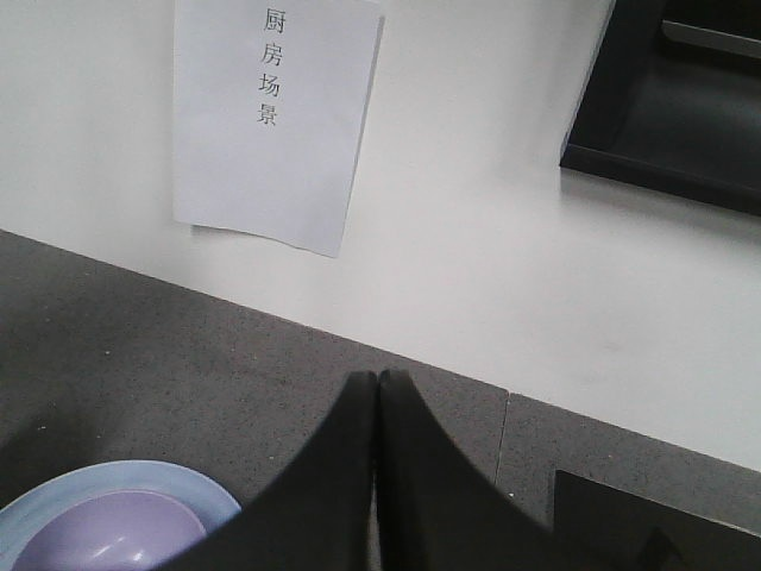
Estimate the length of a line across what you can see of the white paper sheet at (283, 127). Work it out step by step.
Real size ~ 21.2 cm
Endpoints: (174, 126), (360, 128)
Apparent size = sqrt((360 - 174)**2 + (128 - 126)**2) = 186 px
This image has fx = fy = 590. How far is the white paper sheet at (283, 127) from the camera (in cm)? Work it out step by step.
Distance = focal length * real size / apparent size = 590 * 21.2 / 186 = 67.2 cm
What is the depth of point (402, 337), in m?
0.74
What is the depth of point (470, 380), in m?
0.74
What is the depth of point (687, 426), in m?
0.69
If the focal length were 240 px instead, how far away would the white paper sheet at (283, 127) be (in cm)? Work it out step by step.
Distance = focal length * real size / apparent size = 240 * 21.2 / 186 = 27.4 cm
